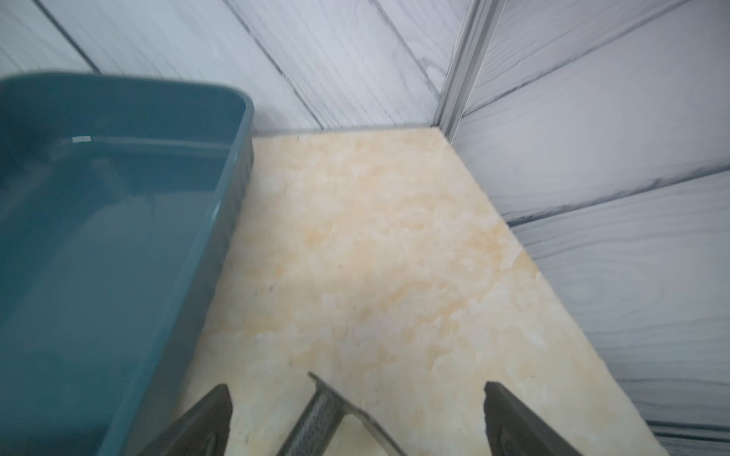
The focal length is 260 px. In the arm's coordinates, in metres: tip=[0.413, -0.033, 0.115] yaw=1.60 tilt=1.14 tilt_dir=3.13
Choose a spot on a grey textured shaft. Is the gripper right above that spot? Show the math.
Grey textured shaft: pixel (320, 411)
Going straight down, the gripper lands at: (349, 419)
Offset right in the picture ≈ -0.018 m
Offset up in the picture ≈ 0.000 m
Picture right, in the arm's axes = (cos(yaw), sin(yaw)) = (cos(1.60), sin(1.60)) = (-0.029, 1.000)
Picture up, in the arm's axes = (-sin(yaw), cos(yaw)) = (-1.000, -0.029)
Move = offset right * picture right + offset up * picture up = -0.018 * (-0.029, 1.000) + 0.000 * (-1.000, -0.029) = (0.001, -0.018) m
Target = tip + move = (0.413, -0.033) + (0.001, -0.018) = (0.414, -0.051) m
Length of the move = sqrt(0.001^2 + (-0.018)^2) = 0.018 m
Lined up (within 0.02 m)? 0.018 < 0.02, so yes
